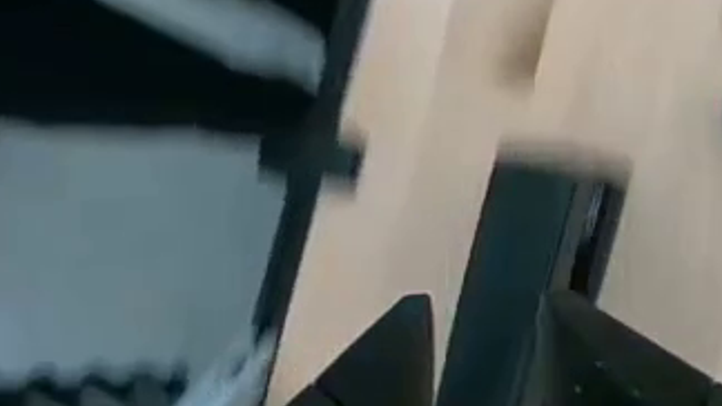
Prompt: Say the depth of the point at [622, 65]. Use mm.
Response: Roughly 277 millimetres from the viewpoint.

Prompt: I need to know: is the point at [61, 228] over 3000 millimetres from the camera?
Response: no

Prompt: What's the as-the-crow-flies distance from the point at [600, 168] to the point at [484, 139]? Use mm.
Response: Close to 51 millimetres.

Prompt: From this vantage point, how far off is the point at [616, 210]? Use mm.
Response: Estimated at 267 millimetres.

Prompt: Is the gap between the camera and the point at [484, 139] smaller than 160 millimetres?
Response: no

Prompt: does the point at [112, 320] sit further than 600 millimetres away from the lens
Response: yes

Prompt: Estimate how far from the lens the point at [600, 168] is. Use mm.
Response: Somewhere near 275 millimetres.

